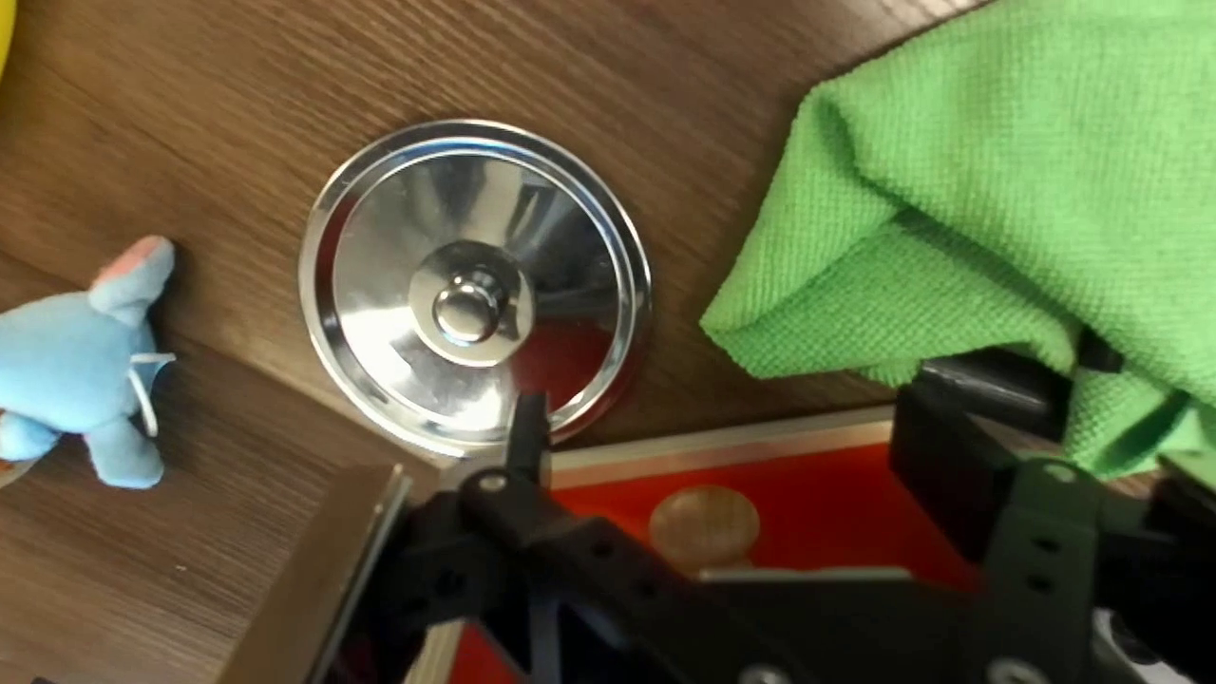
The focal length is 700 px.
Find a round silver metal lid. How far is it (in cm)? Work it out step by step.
Location: (398, 285)
Opposite edges: (303, 312), (645, 258)
Size in pixels = √((645 - 303)² + (312 - 258)²) = 346 px
Actual size ≈ 10.0 cm
Distance = focal length × actual size / size in pixels = 700 × 10.0 / 346 = 20.2 cm
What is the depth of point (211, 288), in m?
0.20
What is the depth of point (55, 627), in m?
0.26
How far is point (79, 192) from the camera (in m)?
0.20
